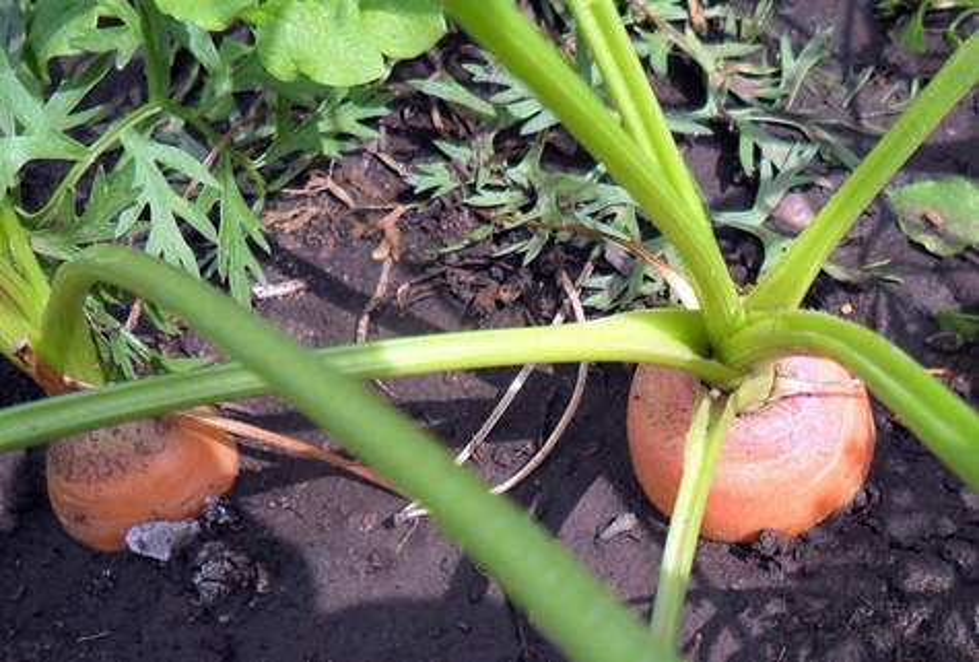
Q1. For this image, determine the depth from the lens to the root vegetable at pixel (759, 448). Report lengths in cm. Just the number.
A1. 31.7

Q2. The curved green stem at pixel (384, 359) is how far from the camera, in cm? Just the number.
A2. 27.3

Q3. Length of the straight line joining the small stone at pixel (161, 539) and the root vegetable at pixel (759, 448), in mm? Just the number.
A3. 121

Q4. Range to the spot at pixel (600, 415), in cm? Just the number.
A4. 35.6

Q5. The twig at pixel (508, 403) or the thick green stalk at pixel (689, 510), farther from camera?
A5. twig

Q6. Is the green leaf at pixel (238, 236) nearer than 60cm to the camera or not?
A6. Yes

